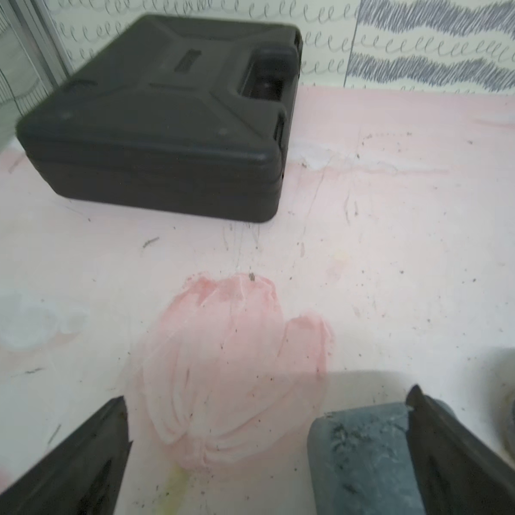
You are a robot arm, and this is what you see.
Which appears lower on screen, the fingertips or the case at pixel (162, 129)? the fingertips
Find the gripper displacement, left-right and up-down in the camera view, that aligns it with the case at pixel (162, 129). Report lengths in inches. 2.9 inches left / 2.7 inches up
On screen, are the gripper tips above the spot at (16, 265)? no
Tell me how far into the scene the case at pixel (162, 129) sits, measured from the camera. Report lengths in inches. 7.8 inches
